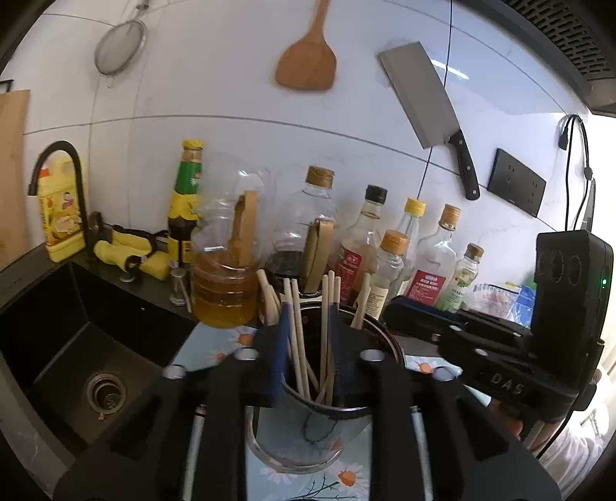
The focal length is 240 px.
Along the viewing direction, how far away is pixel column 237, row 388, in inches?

2.5

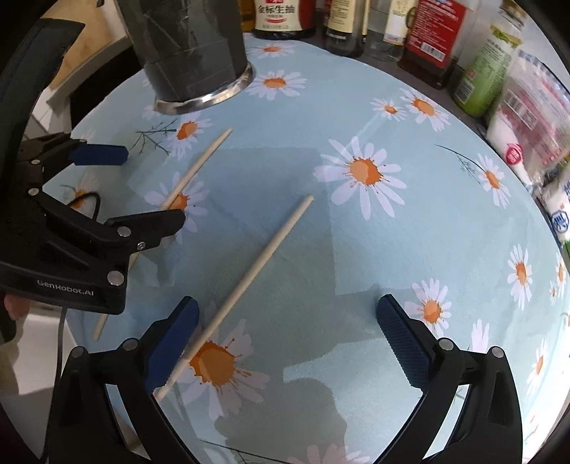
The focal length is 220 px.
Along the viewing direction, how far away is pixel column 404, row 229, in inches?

5.0

